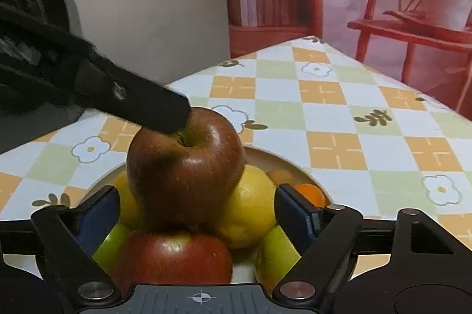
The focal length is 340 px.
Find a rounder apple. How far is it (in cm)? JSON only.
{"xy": [183, 175], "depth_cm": 16.1}
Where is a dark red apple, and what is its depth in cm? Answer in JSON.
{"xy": [181, 258], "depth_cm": 16.0}
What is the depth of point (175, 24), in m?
1.129
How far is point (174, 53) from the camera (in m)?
1.191
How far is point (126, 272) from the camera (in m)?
0.162
